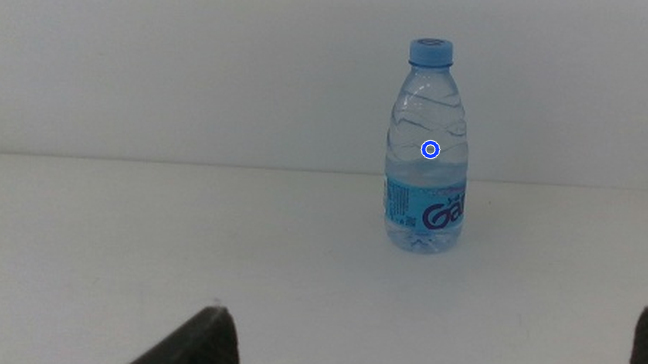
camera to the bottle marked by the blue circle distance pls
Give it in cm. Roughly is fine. 48 centimetres
